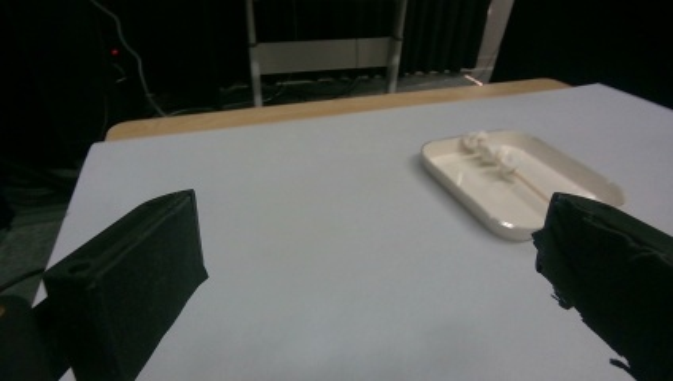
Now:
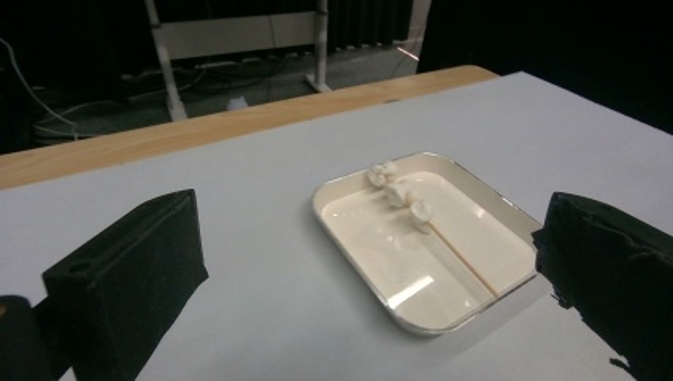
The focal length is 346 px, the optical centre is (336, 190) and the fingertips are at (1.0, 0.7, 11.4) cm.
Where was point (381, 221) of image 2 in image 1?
[474, 172]
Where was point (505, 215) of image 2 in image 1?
[578, 176]
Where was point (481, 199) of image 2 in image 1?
[557, 165]
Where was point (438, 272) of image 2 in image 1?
[523, 208]
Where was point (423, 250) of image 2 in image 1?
[508, 193]
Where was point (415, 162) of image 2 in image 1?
[500, 137]
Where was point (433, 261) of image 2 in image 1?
[517, 201]
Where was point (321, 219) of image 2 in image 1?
[430, 161]
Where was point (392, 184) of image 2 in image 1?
[485, 145]
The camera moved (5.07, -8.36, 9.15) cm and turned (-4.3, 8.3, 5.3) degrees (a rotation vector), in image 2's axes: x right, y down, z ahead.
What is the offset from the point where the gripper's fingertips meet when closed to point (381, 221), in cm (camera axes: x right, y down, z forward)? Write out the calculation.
In image 1: (474, 172)
Lens distortion: small
Without the rotation = (474, 172) rotated by (4.3, -8.3, -5.3) degrees = (416, 137)
Shift in y = 137 - 221 = -84 px
Pixels from centre = 137 - 190 = -53 px
Depth = (focal length * move down - pixels from centre * move ahead) / shift = (346 * (-8.36) - (-53) * 9.15) / (-84) = (-2892.56 - (-484.95)) / (-84) = -2407.61 / (-84) = 28.7 cm
Right of the camera = (x - centre x) * depth / focal length = (381 - 336) * 28.7 / 346 = 3.7 cm
Down from the camera = (y - centre y) * depth / focal length = (221 - 190) * 28.7 / 346 = 2.6 cm
Offset = (right, down, depth) - fingertips = (3.7, 2.6, 28.7) - (1.0, 0.7, 11.4) = (2.7, 1.9, 17.3) cm
Between the fingers? no
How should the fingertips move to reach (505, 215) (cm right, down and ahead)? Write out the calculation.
In image 1: (578, 176)
Lens distortion: small
Without the rotation = (578, 176) rotated by (4.3, -8.3, -5.3) degrees = (508, 134)
Shift in y = 134 - 215 = -81 px
Pixels from centre = 134 - 190 = -56 px
Depth = (focal length * move down - pixels from centre * move ahead) / shift = (346 * (-8.36) - (-56) * 9.15) / (-81) = (-2892.56 - (-512.4)) / (-81) = -2380.16 / (-81) = 29.4 cm
Right of the camera = (x - centre x) * depth / focal length = (505 - 336) * 29.4 / 346 = 14.4 cm
Down from the camera = (y - centre y) * depth / focal length = (215 - 190) * 29.4 / 346 = 2.1 cm
Offset = (right, down, depth) - fingertips = (14.4, 2.1, 29.4) - (1.0, 0.7, 11.4) = (13.4, 1.4, 18.0) cm
Between the fingers? no
